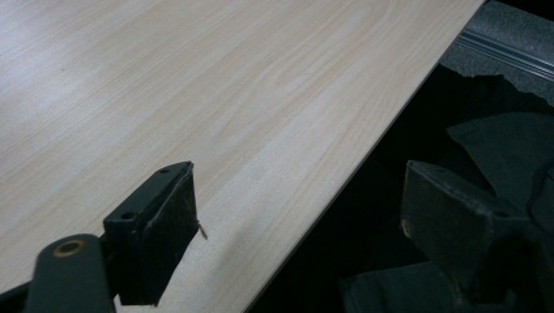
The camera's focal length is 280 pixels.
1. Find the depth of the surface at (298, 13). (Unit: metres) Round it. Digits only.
0.20
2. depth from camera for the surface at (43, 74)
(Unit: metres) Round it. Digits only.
0.18
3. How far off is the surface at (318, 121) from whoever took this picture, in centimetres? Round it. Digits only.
16
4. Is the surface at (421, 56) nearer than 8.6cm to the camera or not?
No.
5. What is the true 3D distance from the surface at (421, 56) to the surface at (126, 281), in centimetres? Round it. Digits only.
20
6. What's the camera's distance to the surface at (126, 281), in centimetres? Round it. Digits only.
7
